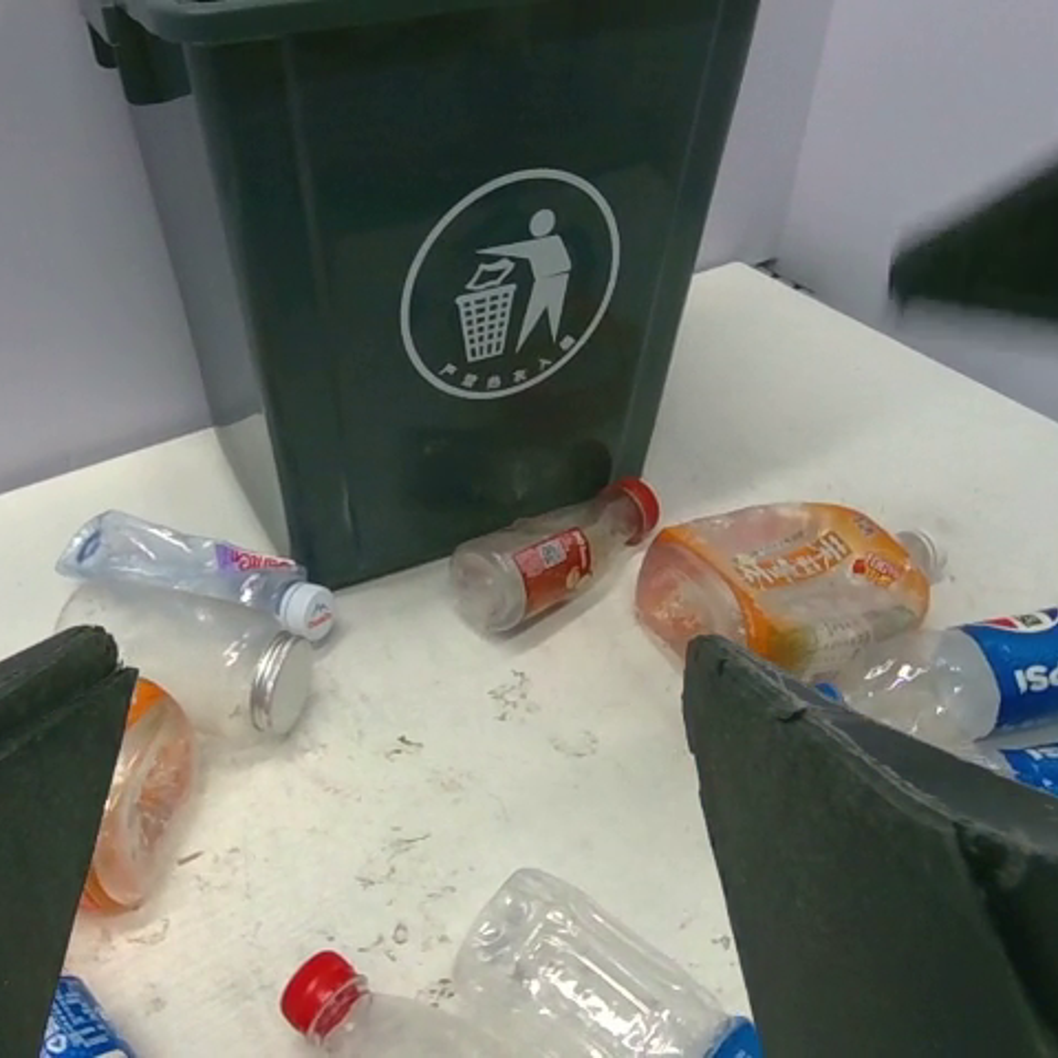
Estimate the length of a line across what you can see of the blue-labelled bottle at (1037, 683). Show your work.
Physical span ≈ 5.5 cm
Opposite edges: (1023, 616), (1045, 722)
Span in pixels = √((1045 − 1023)² + (722 − 616)²) = 108 px
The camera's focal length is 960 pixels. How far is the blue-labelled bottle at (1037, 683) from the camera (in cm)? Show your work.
Depth = focal length × physical span ÷ span in pixels = 960 × 5.5 ÷ 108 = 48.9 cm
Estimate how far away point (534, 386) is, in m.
0.554
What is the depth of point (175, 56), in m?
0.390
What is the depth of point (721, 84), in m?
0.481
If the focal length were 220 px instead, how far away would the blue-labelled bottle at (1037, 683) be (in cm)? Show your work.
Depth = focal length × physical span ÷ span in pixels = 220 × 5.5 ÷ 108 = 11.2 cm
